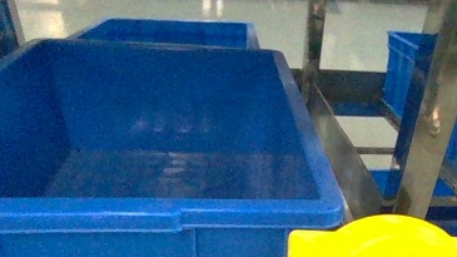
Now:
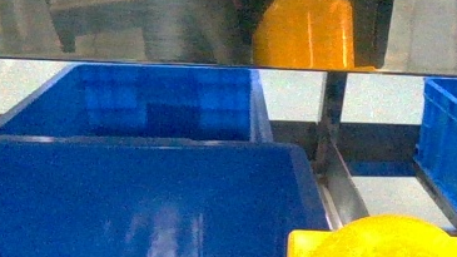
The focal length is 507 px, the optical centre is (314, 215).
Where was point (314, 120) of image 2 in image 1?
[299, 68]
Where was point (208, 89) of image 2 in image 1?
[212, 40]
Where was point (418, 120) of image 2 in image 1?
[384, 69]
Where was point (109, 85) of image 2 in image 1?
[133, 36]
